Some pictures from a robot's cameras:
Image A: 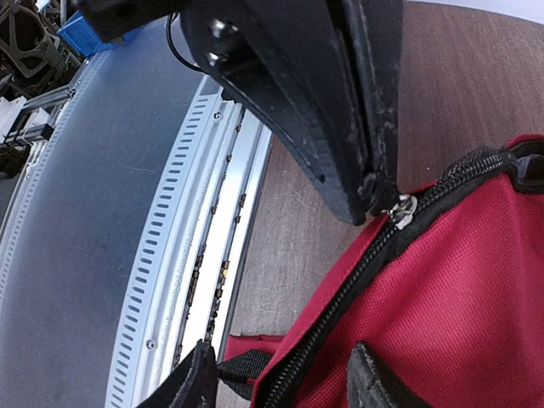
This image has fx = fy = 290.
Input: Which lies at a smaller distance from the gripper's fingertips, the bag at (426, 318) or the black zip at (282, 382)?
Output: black zip
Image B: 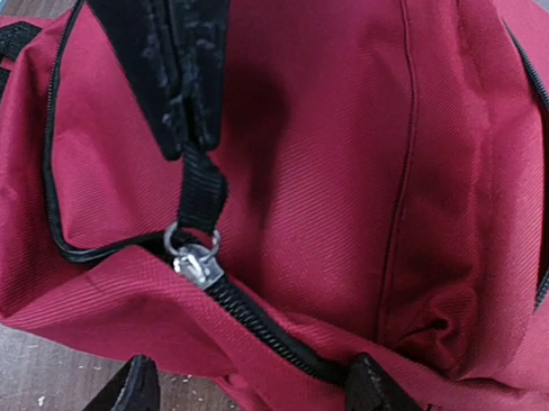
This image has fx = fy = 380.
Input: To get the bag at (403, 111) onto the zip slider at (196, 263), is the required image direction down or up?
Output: down
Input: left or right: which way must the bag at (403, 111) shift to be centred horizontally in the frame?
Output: left
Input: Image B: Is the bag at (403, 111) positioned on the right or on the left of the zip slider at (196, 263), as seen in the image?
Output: right
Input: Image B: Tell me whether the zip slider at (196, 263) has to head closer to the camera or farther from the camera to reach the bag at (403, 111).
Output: farther
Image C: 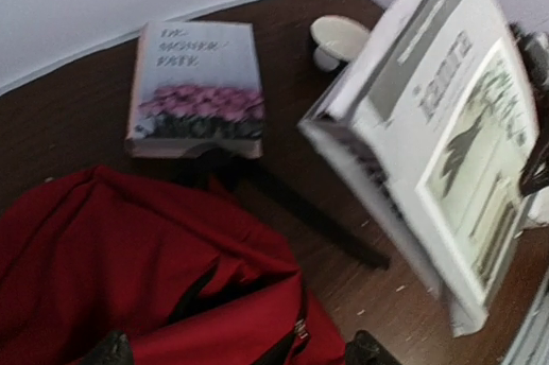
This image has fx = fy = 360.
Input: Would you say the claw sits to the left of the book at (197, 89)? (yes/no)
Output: no
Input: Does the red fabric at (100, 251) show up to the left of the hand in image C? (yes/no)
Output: yes
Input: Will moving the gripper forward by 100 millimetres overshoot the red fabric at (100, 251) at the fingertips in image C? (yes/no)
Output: no
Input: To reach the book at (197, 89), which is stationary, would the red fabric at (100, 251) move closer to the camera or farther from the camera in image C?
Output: farther
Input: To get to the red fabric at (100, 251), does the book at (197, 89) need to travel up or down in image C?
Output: down
